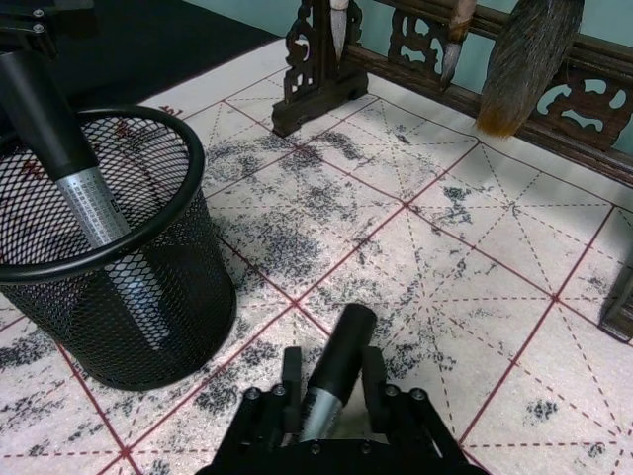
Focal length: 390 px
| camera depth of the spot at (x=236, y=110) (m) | 0.339 |
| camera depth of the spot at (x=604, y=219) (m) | 0.250 |
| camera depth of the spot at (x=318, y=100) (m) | 0.318 |
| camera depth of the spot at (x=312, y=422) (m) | 0.158 |
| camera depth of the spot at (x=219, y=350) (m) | 0.194 |
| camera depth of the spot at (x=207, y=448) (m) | 0.165 |
